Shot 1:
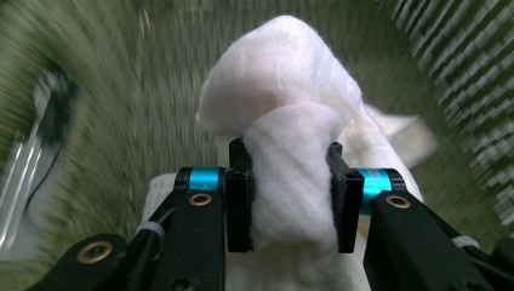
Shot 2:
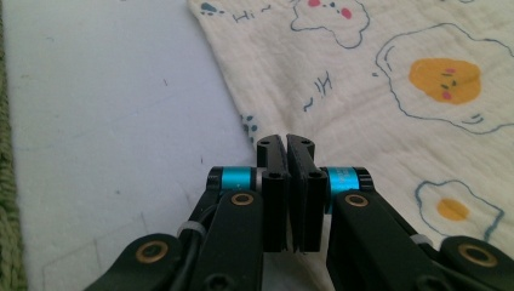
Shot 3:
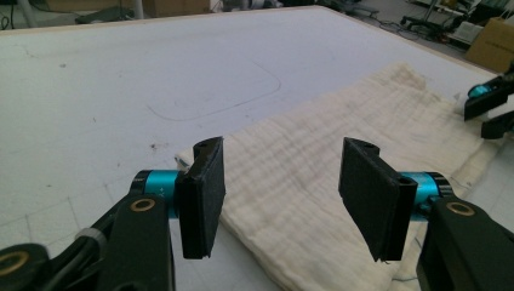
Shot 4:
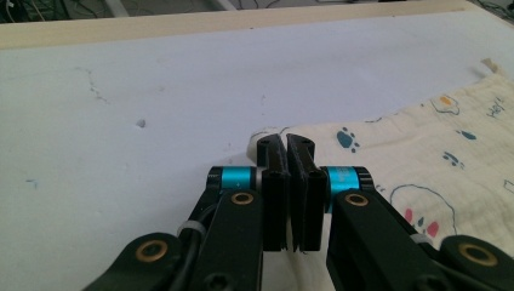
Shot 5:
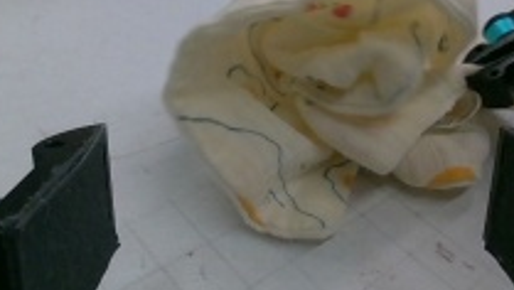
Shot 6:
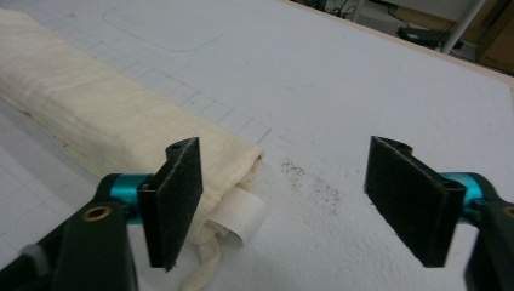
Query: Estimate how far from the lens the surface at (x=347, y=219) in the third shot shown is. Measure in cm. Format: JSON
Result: {"estimate_cm": 17.1}
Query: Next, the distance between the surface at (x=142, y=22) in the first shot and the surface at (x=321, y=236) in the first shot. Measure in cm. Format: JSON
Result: {"estimate_cm": 24.1}
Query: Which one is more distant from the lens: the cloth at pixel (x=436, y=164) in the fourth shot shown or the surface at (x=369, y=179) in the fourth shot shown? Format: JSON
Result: {"estimate": "cloth at pixel (x=436, y=164) in the fourth shot shown"}
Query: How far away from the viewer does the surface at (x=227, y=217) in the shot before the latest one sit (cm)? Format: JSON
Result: {"estimate_cm": 20.6}
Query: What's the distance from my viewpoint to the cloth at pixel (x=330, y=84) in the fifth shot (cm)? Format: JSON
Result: {"estimate_cm": 20.1}
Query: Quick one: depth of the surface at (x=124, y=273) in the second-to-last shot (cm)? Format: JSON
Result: {"estimate_cm": 18.1}
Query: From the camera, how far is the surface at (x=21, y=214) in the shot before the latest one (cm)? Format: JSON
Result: {"estimate_cm": 6.8}
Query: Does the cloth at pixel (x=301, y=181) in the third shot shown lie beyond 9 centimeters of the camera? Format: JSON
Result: {"estimate": true}
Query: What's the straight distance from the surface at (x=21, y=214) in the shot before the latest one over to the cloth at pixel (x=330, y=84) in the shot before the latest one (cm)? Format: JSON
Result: {"estimate_cm": 14.8}
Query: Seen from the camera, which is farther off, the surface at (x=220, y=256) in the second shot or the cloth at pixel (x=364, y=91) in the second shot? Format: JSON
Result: {"estimate": "cloth at pixel (x=364, y=91) in the second shot"}
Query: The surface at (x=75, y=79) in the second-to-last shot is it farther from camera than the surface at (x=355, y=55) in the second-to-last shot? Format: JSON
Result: {"estimate": true}
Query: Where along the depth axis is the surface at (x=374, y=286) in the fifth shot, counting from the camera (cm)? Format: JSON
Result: {"estimate_cm": 18.9}
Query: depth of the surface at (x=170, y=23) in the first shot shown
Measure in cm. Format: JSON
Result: {"estimate_cm": 23.4}
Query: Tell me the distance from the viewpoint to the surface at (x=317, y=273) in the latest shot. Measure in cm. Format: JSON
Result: {"estimate_cm": 15.0}
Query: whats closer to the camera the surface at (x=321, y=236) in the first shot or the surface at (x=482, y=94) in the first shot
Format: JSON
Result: {"estimate": "surface at (x=321, y=236) in the first shot"}
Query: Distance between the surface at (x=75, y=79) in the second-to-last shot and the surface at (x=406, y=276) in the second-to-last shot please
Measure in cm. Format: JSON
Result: {"estimate_cm": 18.2}
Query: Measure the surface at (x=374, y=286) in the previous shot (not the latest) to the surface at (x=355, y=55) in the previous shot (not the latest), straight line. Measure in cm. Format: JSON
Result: {"estimate_cm": 8.2}
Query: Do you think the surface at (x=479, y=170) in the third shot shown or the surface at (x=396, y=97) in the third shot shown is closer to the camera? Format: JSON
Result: {"estimate": "surface at (x=479, y=170) in the third shot shown"}
